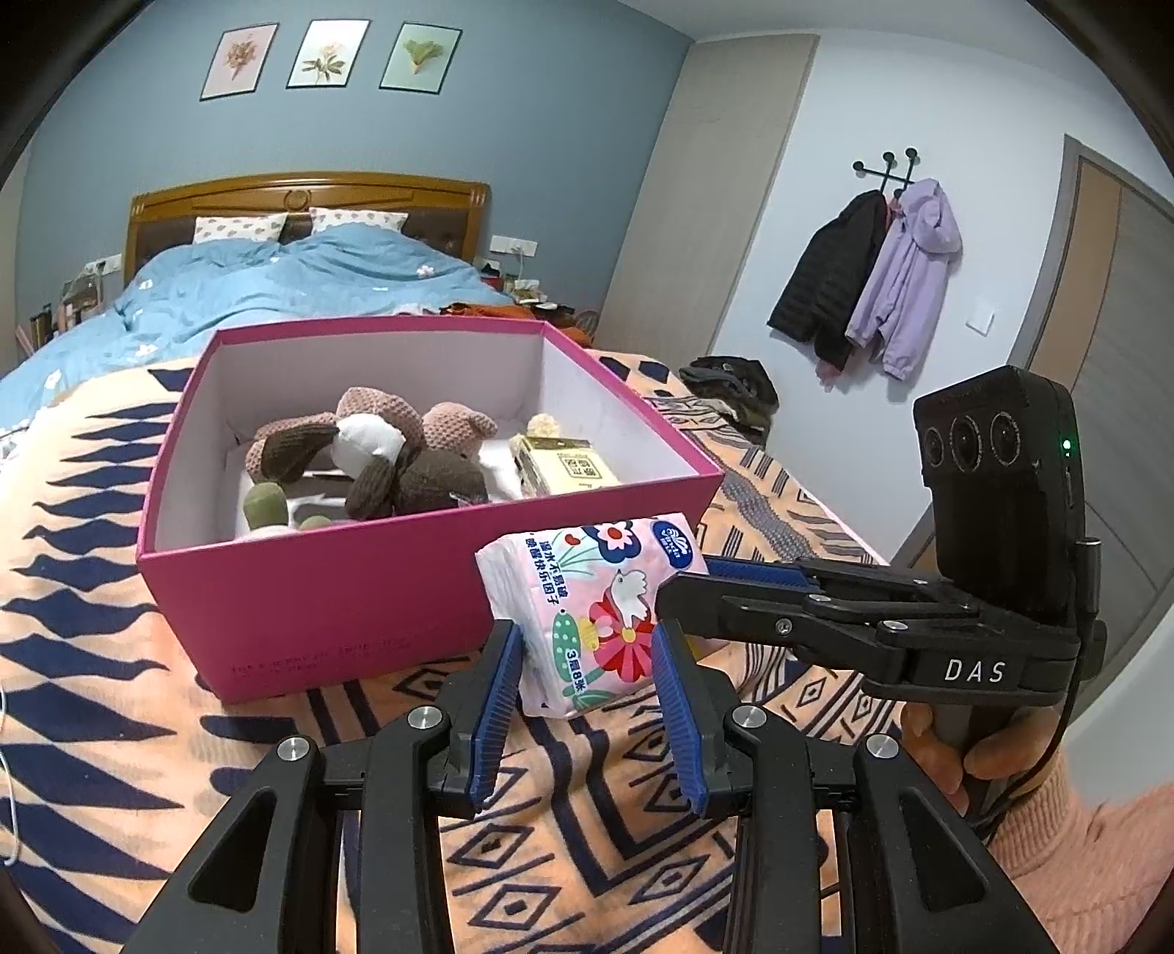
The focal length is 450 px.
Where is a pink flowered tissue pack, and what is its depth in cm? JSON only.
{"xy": [595, 610], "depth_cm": 12.2}
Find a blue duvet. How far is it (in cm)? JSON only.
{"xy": [257, 287], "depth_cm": 86.2}
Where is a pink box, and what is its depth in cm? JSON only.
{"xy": [331, 588], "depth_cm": 15.2}
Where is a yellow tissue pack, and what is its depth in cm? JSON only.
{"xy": [566, 463], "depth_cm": 27.3}
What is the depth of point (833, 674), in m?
0.295
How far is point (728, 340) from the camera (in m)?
1.770
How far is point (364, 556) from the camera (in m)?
0.152
